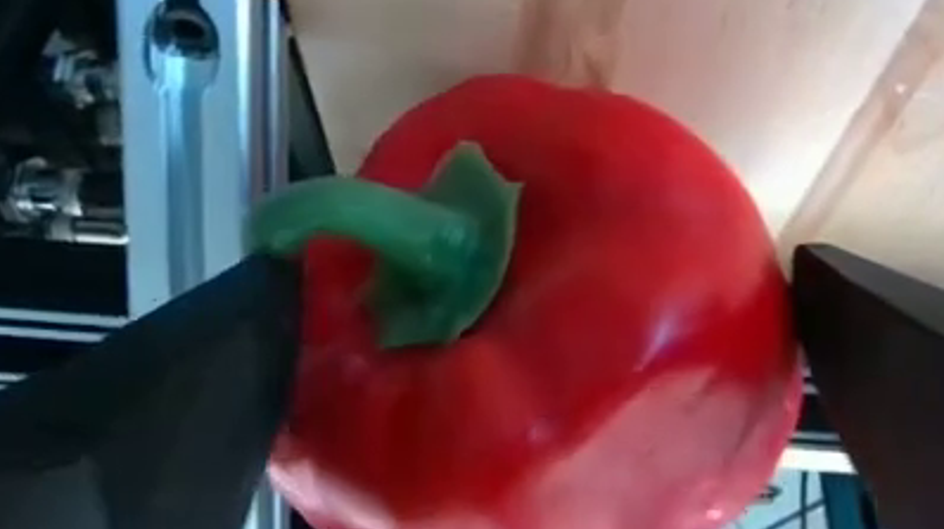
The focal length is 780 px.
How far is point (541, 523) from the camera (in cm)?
7.9
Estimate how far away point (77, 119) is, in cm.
21.8
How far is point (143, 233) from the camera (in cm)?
12.5
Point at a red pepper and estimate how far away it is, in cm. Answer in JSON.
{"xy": [541, 416], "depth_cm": 8.0}
